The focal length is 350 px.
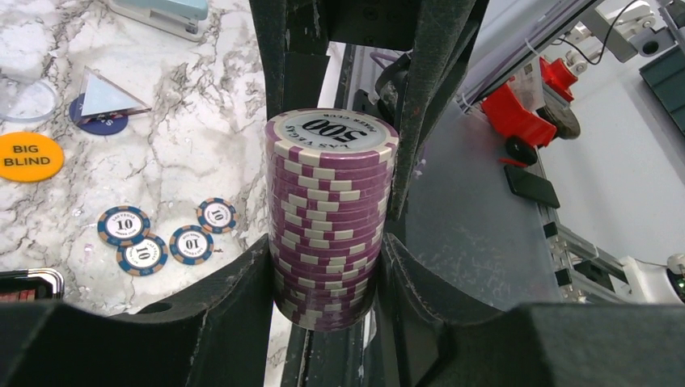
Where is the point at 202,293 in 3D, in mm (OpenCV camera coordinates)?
(-33, 24, 83)

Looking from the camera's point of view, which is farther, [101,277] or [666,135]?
[666,135]

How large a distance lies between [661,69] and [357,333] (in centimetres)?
228.5

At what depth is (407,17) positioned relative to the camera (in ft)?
0.472

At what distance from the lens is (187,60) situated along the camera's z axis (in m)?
0.444

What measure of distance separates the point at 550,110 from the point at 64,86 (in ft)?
4.615

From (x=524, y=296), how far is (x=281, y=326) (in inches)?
17.72

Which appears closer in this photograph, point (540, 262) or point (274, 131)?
point (274, 131)

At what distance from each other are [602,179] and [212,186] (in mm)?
2153

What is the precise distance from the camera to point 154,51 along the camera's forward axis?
42.2 centimetres

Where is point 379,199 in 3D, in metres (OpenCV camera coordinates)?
(0.011, 0.002, 0.104)

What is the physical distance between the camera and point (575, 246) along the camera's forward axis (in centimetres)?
74.8

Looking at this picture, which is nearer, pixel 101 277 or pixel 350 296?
pixel 350 296

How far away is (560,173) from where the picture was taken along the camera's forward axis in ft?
6.743

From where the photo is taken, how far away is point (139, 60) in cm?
40.5

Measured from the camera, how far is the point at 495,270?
0.582 metres

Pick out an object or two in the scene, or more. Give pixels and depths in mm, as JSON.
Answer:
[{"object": "button", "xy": [30, 157], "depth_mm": 296}, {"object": "desk", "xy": [187, 145], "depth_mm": 386}]

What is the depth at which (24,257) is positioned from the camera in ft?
0.871
